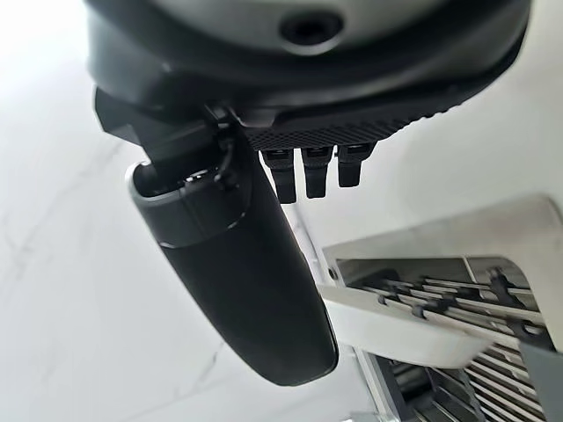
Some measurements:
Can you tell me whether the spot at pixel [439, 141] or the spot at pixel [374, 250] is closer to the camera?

The spot at pixel [439, 141]

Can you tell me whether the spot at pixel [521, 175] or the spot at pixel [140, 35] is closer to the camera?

The spot at pixel [140, 35]

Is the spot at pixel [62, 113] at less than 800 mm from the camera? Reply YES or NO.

YES

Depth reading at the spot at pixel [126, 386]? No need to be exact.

494 mm

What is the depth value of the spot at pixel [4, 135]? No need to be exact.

510 mm

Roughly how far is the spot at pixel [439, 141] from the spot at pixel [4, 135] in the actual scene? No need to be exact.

740 mm

